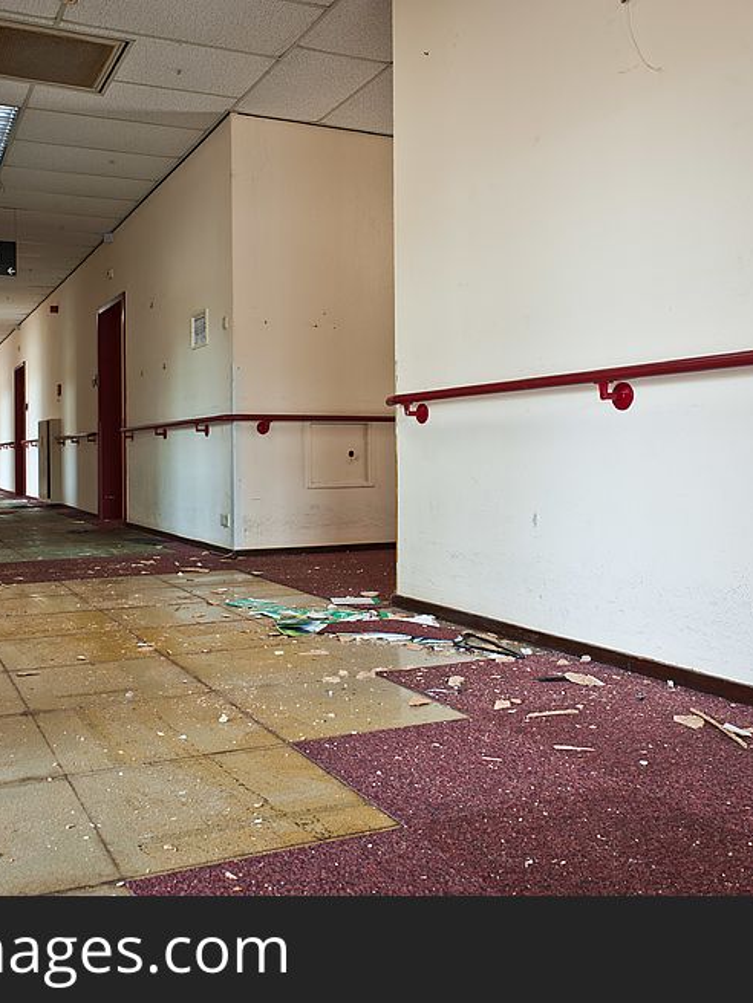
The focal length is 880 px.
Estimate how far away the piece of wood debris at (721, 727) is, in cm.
227.1
